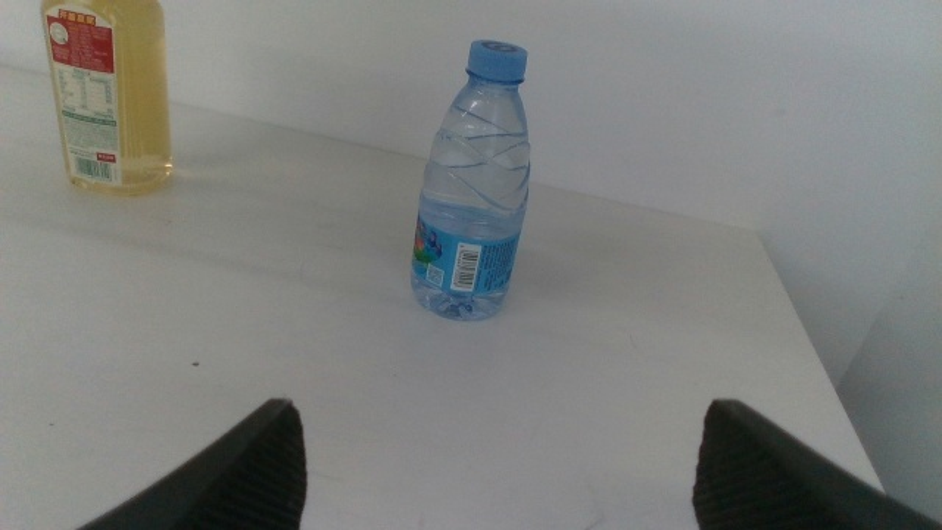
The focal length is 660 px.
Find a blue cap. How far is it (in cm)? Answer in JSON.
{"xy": [495, 58], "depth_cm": 35.0}
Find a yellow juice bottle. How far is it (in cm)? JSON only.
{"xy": [106, 49], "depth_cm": 42.5}
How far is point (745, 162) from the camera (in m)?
0.603
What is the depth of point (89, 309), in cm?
36.7
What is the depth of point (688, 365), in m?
0.421
